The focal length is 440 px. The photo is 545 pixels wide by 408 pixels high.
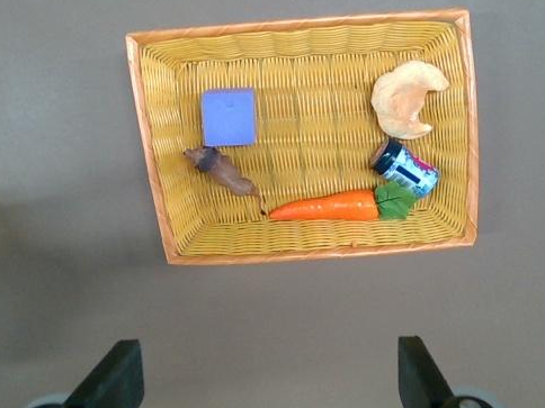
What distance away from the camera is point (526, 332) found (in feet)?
2.013

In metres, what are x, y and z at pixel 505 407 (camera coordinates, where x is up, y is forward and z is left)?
(-0.309, 0.646, -0.352)

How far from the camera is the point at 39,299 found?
655 millimetres

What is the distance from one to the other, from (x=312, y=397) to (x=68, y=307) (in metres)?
0.383

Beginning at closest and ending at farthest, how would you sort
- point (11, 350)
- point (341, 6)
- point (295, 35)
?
point (295, 35) → point (341, 6) → point (11, 350)

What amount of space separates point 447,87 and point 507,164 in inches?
5.83

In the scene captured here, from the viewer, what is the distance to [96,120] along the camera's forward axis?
58.5 centimetres

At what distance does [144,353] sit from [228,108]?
1.288 feet

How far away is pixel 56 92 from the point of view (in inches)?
22.83

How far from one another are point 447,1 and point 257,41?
243 millimetres

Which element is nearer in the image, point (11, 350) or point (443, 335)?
point (443, 335)

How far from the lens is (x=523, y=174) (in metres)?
0.559

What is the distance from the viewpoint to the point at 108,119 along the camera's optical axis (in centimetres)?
58.3

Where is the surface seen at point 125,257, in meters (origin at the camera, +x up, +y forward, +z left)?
(-0.075, 0.630, 0.206)

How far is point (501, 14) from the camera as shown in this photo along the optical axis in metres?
0.513

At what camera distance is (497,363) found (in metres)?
0.629

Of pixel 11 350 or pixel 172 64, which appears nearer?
pixel 172 64

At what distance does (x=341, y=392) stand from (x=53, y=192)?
50.4cm

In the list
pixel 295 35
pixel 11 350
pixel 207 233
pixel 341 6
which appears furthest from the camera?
pixel 11 350

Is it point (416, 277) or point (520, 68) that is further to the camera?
point (416, 277)

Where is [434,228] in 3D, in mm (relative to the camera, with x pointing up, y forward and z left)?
(-31, 540, -205)

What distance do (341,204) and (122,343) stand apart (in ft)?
1.421

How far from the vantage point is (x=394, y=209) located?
1.775 ft
